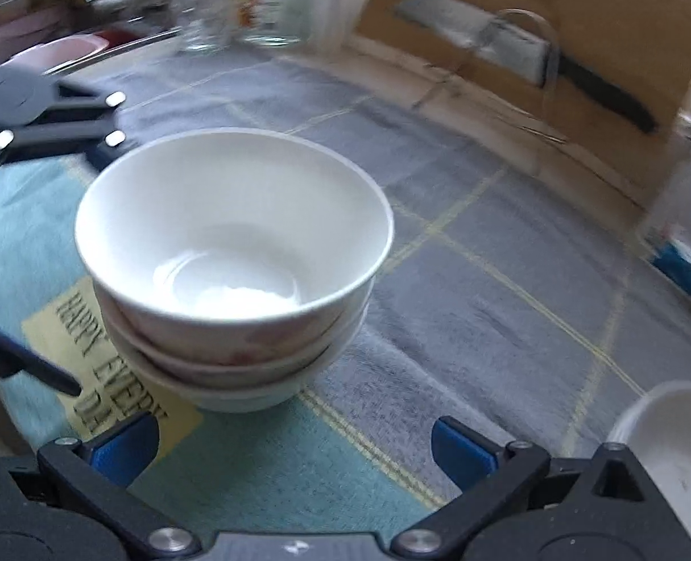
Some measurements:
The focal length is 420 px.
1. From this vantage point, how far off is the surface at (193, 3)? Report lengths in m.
0.428 metres
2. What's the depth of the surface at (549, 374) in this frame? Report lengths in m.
0.238 metres
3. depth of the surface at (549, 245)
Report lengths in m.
0.321 metres
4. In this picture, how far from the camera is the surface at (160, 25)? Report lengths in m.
0.604 metres
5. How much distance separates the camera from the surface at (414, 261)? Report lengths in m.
0.278 metres
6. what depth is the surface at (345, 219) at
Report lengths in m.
0.175 metres
